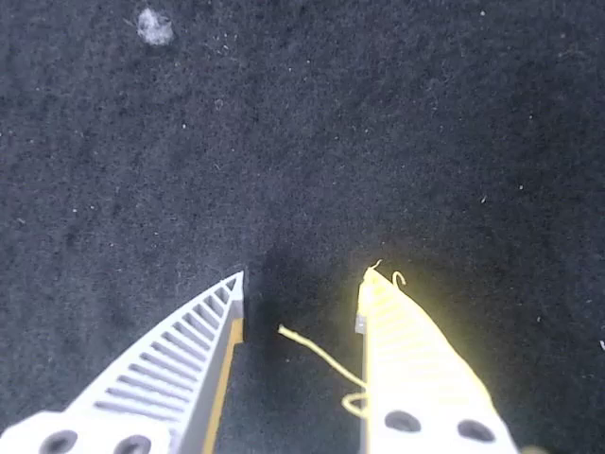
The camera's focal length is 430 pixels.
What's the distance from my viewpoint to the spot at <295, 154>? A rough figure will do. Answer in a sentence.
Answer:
The distance between the camera and the spot at <295, 154> comes out to 14 centimetres.
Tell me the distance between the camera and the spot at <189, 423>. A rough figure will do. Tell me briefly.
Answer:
The spot at <189, 423> is at a depth of 7 centimetres.
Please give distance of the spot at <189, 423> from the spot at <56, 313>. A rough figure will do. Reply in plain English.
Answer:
Straight-line distance, the spot at <189, 423> to the spot at <56, 313>: 9 centimetres.
